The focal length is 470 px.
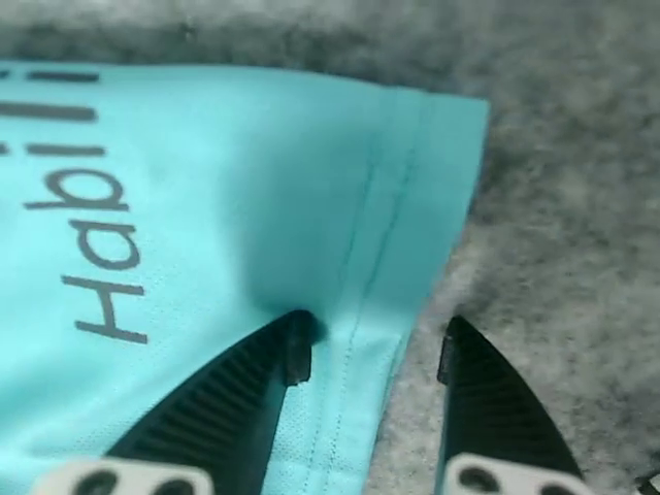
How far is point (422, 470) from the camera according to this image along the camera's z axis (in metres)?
0.167

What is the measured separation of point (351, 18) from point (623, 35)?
0.047 m

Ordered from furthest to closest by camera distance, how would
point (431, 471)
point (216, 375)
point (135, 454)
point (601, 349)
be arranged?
1. point (431, 471)
2. point (601, 349)
3. point (216, 375)
4. point (135, 454)

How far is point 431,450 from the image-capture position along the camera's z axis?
0.160 m

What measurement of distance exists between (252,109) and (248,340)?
0.179 feet

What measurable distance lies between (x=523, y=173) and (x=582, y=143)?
0.46 inches

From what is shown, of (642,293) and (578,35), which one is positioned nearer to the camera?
(578,35)

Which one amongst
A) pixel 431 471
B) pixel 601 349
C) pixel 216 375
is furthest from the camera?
pixel 431 471

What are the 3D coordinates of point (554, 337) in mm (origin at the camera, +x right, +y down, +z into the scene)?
(60, 24, 123)

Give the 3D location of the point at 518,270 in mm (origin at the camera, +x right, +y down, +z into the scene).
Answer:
(46, 6, 111)

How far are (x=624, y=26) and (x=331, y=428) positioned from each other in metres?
0.128

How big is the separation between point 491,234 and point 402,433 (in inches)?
3.28

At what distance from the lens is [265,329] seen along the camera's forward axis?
11.9 centimetres

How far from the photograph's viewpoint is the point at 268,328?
4.73 inches

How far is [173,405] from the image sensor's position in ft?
0.297

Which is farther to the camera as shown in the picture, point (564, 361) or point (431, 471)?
point (431, 471)

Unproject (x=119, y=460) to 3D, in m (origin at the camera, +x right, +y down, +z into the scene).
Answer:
(-0.032, 0.033, 0.073)

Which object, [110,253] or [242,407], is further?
[110,253]

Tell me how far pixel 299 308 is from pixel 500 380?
55mm

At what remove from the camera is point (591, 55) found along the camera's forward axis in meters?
0.082

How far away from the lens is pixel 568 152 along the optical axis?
93 millimetres

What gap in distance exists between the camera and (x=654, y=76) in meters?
0.083

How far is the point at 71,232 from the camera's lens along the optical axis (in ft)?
0.416
